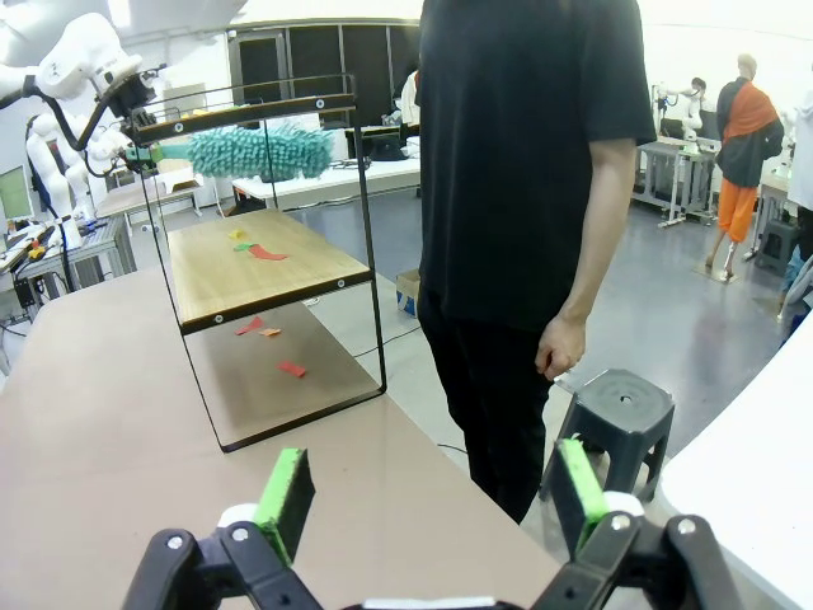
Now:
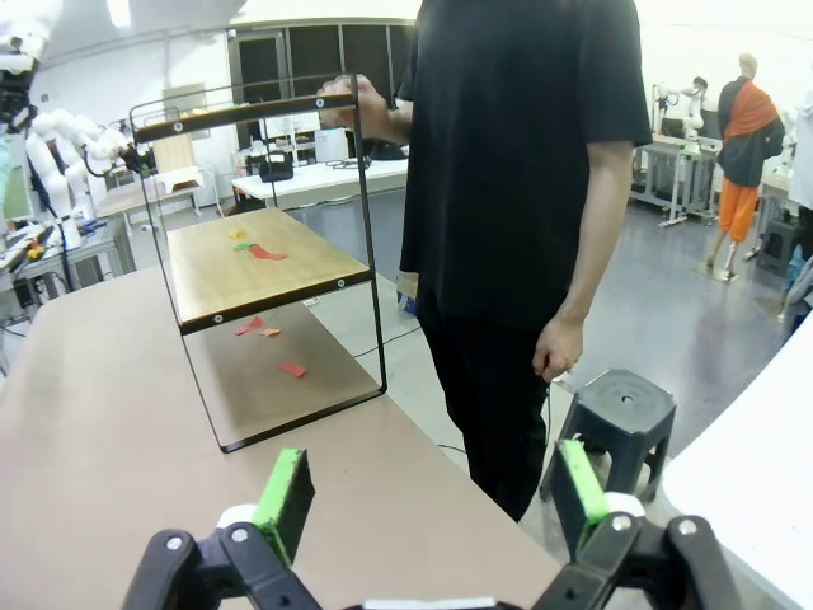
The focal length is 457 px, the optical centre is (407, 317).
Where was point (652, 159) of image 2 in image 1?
[651, 160]
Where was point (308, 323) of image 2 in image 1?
[308, 323]
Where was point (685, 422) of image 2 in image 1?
[683, 422]
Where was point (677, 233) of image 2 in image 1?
[676, 233]
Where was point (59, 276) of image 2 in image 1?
[59, 276]
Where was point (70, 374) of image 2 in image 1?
[71, 374]
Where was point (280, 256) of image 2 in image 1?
[280, 256]
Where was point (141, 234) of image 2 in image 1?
[142, 234]
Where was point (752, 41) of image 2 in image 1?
[751, 41]
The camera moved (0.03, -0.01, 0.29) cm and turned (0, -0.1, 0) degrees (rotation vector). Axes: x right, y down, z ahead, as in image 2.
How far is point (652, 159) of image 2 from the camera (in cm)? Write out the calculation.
Same point in image 1: (651, 160)
Lens distortion: too large to triangulate
Depth: about 419.0 cm
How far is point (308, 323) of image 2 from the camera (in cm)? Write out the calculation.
Same point in image 1: (308, 323)
Lens distortion: small
With the camera's turn undone = (308, 323) rotated by (0, 0.1, 0) degrees = (309, 323)
Shift in x = 309 - 308 = 1 px, too small to triangulate
Depth: about 73.0 cm
